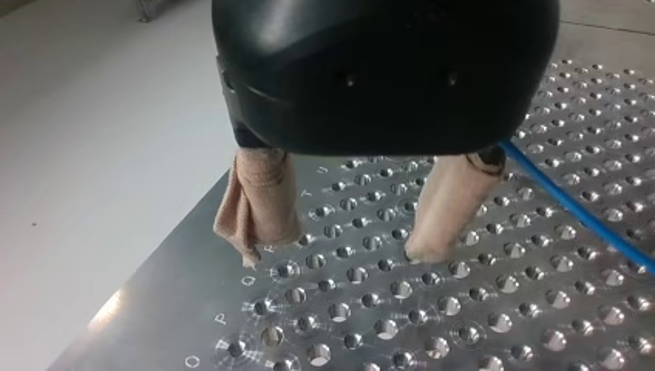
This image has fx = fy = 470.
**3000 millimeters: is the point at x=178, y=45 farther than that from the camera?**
No.

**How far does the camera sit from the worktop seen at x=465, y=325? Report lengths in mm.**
187 millimeters.

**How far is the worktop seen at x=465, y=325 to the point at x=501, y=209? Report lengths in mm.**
71 millimeters.

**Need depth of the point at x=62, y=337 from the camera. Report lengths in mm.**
937 millimeters.

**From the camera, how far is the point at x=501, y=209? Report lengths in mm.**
232 millimeters.

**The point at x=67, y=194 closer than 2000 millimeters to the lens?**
Yes.

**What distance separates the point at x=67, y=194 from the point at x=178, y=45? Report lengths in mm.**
838 millimeters.

